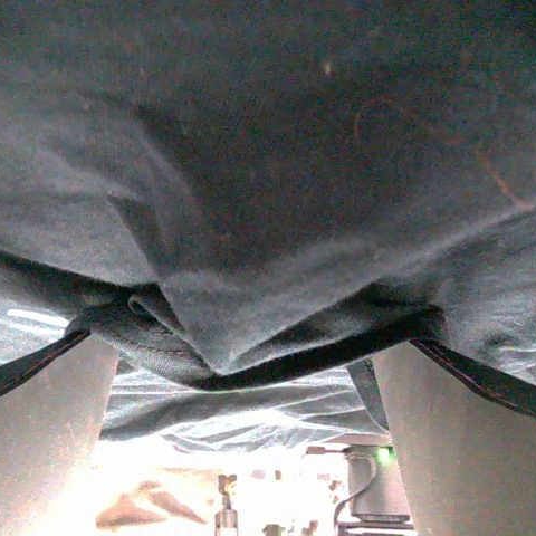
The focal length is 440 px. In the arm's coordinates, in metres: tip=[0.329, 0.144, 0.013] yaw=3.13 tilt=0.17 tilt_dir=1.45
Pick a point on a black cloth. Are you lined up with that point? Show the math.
Black cloth: at (274, 181)
Spot straight below the gripper: (242, 325)
Gap right in the picture ≈ 0.007 m
Gap up in the picture ≈ 0.080 m
Picture right, in the arm's axes = (cos(yaw), sin(yaw)) = (cos(3.13), sin(3.13)) = (-1.000, 0.012)
Picture up, in the arm's axes = (-sin(yaw), cos(yaw)) = (-0.012, -1.000)
Move = gap right · picture right + gap up · picture up = 0.007 · (-1.000, 0.012) + 0.080 · (-0.012, -1.000) = (-0.008, -0.080) m
New position = tip + move = (0.329, 0.144) + (-0.008, -0.080) = (0.321, 0.064) m
Distance to move = √((-0.008)² + (-0.080)²) = 0.080 m
Lined up (within 0.02 m)? 0.080 ≥ 0.02, so no
